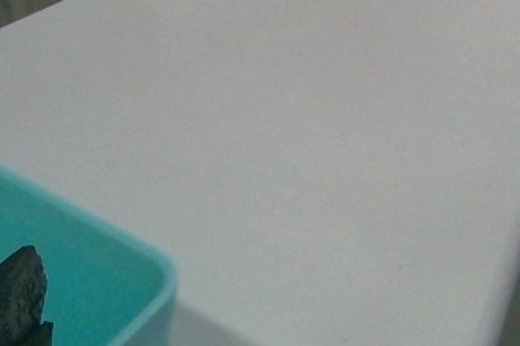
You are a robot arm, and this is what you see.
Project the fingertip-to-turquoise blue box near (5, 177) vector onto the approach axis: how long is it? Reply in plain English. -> About 4.3 inches along the axis.
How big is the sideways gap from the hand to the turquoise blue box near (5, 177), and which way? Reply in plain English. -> My estimate is 3.8 inches to the left.
